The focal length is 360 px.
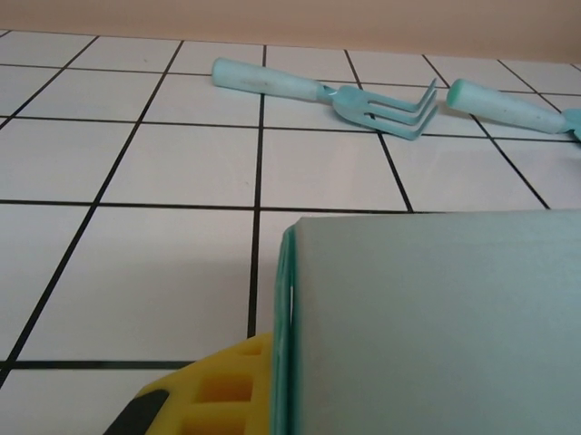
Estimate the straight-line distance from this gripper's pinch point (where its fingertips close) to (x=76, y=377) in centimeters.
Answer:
10.7

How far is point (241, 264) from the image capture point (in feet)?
0.635

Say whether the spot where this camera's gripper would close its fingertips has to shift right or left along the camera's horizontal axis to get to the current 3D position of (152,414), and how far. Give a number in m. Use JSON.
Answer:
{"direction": "left", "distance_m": 0.023}

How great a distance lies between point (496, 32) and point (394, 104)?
0.845 feet

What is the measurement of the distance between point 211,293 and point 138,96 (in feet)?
0.749

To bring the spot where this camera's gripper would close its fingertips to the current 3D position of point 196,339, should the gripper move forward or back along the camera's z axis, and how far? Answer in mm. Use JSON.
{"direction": "forward", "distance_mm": 67}

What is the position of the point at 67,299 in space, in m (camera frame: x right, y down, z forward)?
(-0.106, 0.038, 0.171)

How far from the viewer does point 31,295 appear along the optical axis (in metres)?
0.171

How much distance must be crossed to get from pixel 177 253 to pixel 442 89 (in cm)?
32.9

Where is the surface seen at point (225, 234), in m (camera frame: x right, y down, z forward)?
(-0.037, 0.009, 0.209)

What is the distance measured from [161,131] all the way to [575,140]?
14.06 inches

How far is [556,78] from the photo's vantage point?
42.4cm

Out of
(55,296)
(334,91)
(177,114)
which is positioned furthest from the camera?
(334,91)

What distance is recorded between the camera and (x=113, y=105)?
1.013 feet

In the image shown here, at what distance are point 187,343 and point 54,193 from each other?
0.463 feet

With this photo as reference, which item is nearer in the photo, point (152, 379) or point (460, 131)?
point (152, 379)

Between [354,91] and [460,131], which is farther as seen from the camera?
[354,91]

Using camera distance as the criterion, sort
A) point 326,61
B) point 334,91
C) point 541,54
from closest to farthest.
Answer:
point 334,91 → point 326,61 → point 541,54

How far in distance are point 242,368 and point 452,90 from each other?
32.2 centimetres

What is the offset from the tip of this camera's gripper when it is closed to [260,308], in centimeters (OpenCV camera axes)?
(-1.5, 0.9, 8.1)

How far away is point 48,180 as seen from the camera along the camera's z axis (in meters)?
0.232

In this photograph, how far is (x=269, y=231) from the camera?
0.212 metres

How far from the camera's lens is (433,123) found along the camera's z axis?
1.057 ft

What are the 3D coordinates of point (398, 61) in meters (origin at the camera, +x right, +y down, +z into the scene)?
(0.133, -0.191, 0.430)

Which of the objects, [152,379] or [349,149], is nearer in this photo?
[152,379]

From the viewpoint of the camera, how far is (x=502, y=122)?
0.331 meters

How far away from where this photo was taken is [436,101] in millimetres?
353
